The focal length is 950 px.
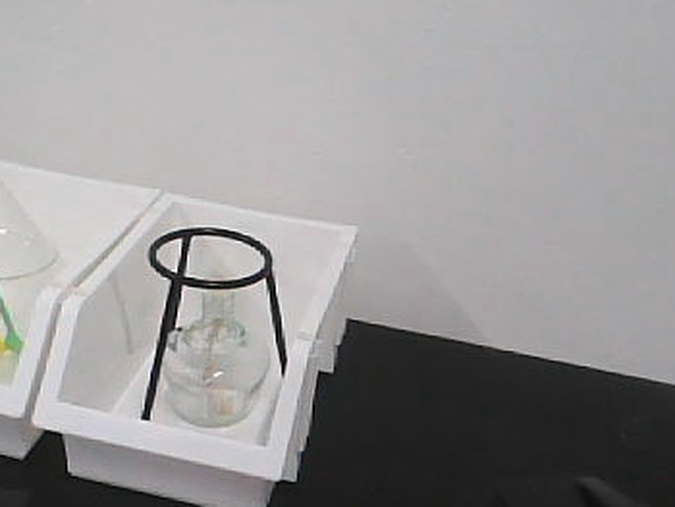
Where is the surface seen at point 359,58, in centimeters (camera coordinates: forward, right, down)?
(71.7, 1.5, -14.3)

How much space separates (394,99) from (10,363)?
1.107 ft

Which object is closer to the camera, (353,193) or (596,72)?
(596,72)

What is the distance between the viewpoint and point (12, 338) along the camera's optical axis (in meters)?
0.65

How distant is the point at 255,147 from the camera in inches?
29.98

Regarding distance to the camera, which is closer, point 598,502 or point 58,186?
point 598,502

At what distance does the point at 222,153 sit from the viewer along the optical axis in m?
0.77

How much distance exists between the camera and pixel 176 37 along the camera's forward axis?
0.73m

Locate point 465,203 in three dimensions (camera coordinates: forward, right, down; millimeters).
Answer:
(752, 98, -38)

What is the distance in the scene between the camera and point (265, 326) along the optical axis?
648 millimetres

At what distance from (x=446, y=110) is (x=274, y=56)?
13.4 centimetres

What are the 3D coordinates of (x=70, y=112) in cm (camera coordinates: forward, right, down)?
(77.6, -21.8, -11.5)

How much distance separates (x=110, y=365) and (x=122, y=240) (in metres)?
0.09

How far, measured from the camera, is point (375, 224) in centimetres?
77.2

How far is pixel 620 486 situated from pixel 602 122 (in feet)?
0.84

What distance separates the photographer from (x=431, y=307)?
0.80 metres

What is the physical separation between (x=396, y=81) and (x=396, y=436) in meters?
0.26

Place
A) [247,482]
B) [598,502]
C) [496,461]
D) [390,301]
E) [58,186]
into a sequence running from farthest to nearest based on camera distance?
[390,301] > [58,186] > [496,461] > [247,482] > [598,502]

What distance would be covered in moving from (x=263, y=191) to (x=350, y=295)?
0.12 m

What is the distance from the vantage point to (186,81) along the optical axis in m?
0.75

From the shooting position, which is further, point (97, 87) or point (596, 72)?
point (97, 87)

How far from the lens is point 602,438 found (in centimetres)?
70.1

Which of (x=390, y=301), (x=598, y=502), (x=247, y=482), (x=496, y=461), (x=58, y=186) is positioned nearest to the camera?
(x=598, y=502)
